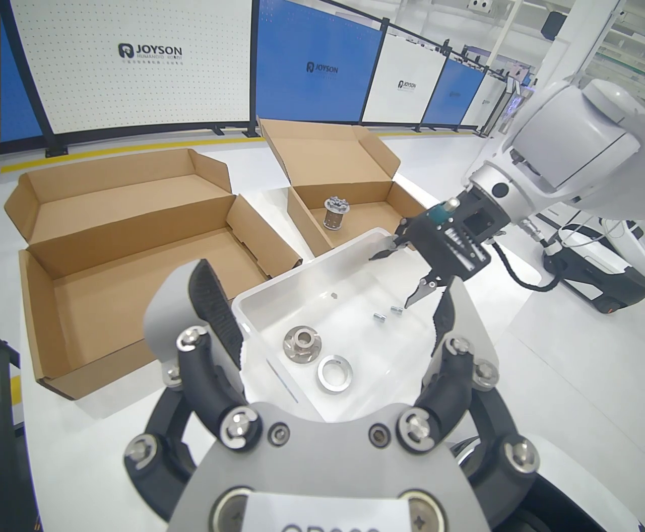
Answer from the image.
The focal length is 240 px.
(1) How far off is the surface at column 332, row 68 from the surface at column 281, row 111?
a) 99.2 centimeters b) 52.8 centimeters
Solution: b) 52.8 centimeters
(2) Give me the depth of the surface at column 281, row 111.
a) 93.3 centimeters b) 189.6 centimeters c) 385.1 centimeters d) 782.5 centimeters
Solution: b) 189.6 centimeters
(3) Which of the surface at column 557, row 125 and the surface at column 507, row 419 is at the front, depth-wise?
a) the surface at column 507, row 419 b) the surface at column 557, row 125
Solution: a) the surface at column 507, row 419
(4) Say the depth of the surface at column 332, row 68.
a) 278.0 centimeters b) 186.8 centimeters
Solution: b) 186.8 centimeters
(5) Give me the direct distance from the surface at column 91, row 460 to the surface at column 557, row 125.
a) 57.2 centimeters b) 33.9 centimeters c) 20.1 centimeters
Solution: a) 57.2 centimeters
